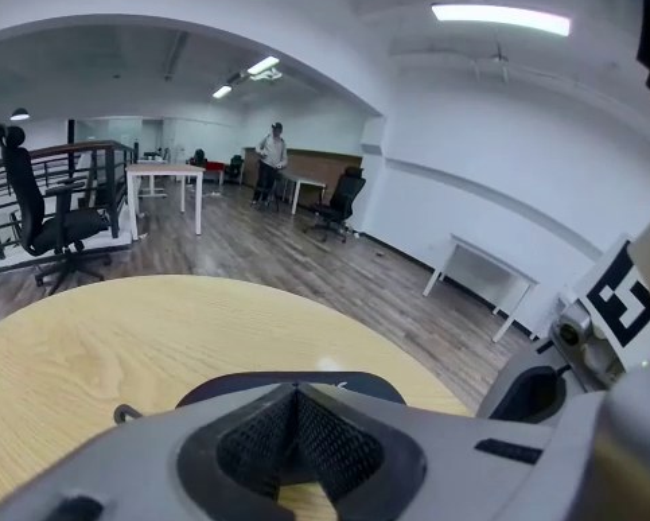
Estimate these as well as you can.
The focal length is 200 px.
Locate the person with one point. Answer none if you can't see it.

273,158

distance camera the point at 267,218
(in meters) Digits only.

3.40

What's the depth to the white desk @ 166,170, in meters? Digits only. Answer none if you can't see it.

1.60

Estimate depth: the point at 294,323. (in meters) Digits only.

0.23

